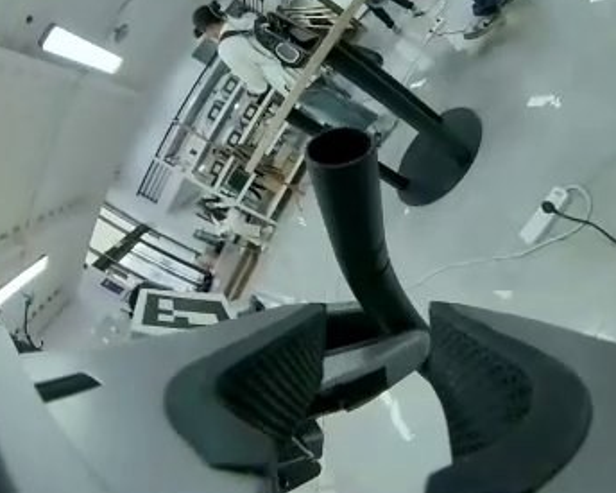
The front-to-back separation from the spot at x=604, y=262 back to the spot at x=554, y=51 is 0.195 m.
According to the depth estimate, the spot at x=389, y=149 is 1.717 m from the camera.
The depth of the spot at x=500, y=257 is 0.722 m.
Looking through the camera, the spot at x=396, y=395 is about 0.946 m away.
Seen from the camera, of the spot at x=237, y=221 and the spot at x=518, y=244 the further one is the spot at x=237, y=221.
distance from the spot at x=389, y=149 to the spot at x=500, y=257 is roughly 1.227 m
